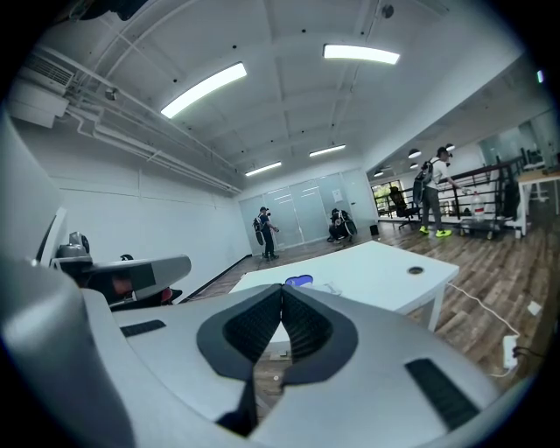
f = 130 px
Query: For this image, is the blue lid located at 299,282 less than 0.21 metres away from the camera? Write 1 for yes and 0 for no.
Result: 0
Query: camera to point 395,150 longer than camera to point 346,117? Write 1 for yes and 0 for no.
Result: 0
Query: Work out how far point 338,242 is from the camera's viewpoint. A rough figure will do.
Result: 3.6 metres
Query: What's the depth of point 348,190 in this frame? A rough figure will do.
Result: 4.6 metres
